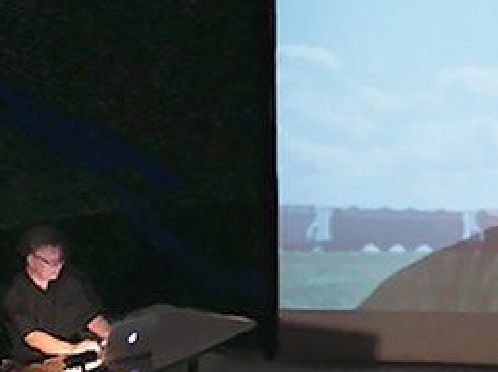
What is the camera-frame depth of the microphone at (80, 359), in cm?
478.9
